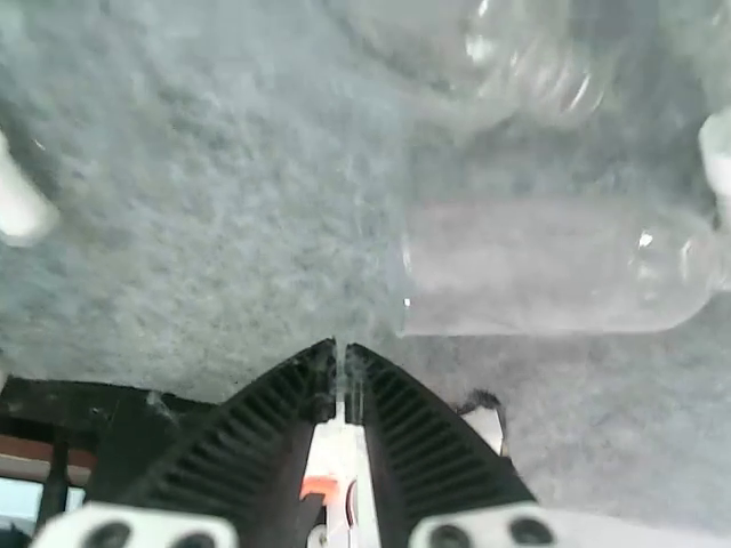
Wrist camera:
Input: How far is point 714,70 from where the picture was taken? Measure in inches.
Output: The depth is 5.5 in.
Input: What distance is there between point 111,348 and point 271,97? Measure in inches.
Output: About 5.1 in apart.
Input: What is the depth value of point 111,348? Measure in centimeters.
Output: Roughly 20.6 cm.
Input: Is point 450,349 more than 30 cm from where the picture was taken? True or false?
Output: False.
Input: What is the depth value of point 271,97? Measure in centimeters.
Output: Close to 13.7 cm.
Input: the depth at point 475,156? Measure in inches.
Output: 6.1 in or so.
